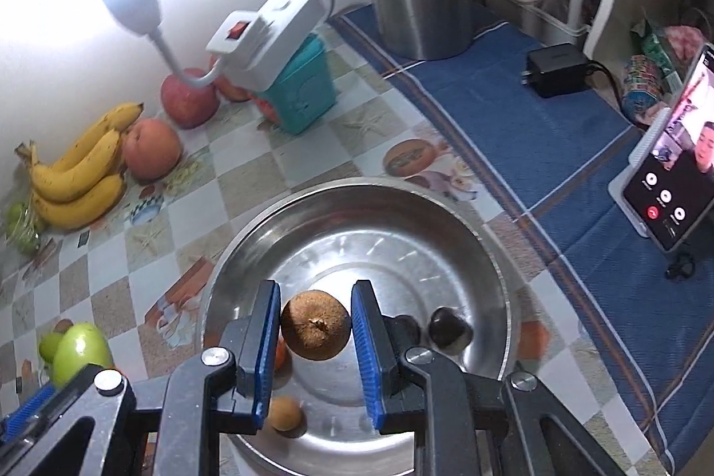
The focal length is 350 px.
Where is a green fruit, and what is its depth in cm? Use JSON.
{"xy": [82, 345], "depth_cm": 13.6}
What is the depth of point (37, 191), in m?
0.383
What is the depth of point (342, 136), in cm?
35.3
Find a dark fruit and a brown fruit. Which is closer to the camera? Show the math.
Dark fruit: pixel (444, 327), depth ≈ 21.6 cm
Brown fruit: pixel (314, 320), depth ≈ 11.0 cm
Comparison: 11.0 < 21.6
Closer to the camera: brown fruit
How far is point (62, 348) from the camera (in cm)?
13.4
